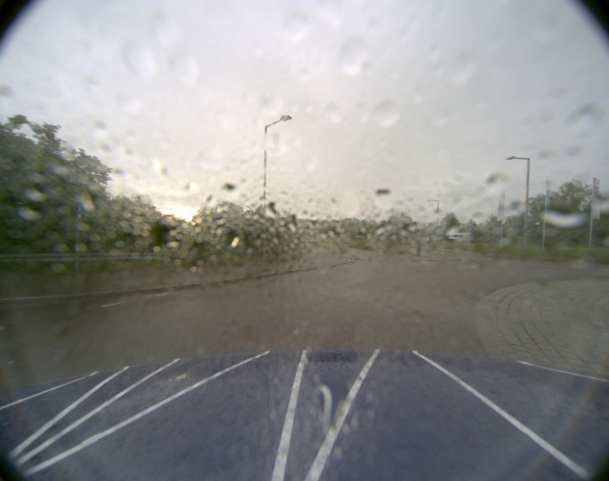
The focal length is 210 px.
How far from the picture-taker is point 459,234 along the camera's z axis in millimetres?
48667

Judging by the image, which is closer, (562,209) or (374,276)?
(374,276)

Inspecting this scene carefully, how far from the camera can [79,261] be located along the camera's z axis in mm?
8435

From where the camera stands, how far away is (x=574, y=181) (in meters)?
38.0

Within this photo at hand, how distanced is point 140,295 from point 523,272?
1623cm

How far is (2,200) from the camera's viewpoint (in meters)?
7.53

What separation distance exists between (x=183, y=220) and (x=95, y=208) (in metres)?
11.5

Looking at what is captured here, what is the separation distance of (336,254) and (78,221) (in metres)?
19.8

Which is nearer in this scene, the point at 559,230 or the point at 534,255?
the point at 534,255

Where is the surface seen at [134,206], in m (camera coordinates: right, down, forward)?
(-14.00, -2.96, 17.47)

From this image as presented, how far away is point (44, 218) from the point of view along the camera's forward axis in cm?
850

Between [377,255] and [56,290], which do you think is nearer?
[56,290]

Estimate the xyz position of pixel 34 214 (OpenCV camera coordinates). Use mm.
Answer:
(-10495, -1103, 8269)

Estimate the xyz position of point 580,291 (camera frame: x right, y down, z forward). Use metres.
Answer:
(8.54, 1.51, 6.64)

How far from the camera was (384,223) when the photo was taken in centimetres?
6112

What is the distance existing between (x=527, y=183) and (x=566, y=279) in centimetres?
1357

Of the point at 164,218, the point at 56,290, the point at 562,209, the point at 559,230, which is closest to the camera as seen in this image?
the point at 56,290

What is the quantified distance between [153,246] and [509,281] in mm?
22442

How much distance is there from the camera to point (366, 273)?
11050mm

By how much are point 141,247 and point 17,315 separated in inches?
554

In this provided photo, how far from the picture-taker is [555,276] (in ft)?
30.6

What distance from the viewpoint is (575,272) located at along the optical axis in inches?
400

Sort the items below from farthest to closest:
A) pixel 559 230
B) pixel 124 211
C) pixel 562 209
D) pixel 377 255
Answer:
pixel 562 209, pixel 559 230, pixel 377 255, pixel 124 211
